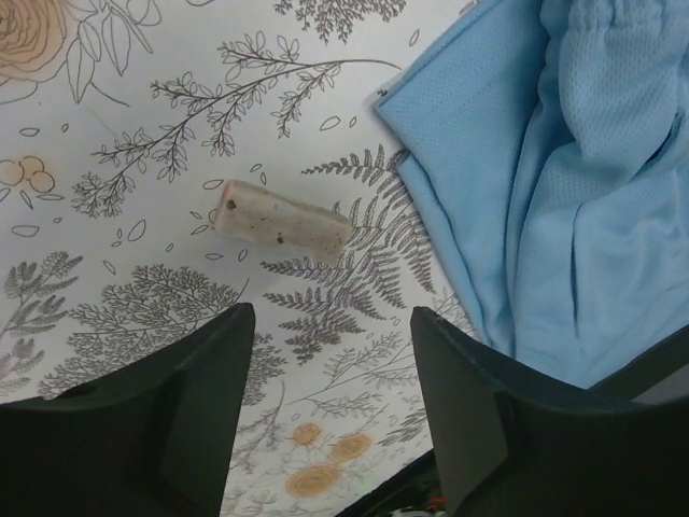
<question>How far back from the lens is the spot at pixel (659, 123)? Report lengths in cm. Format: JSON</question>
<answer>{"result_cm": 13.9}</answer>
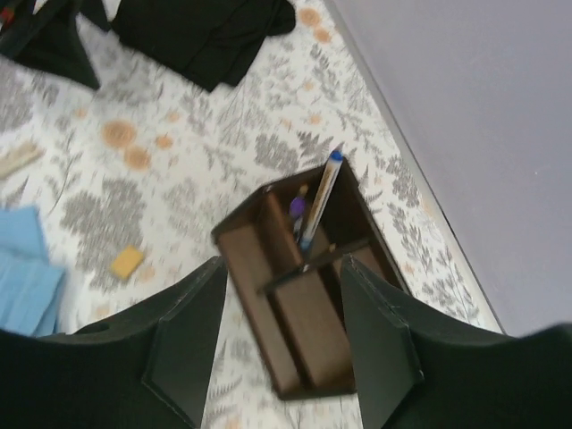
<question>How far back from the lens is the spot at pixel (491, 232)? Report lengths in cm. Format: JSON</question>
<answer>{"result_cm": 46.2}</answer>
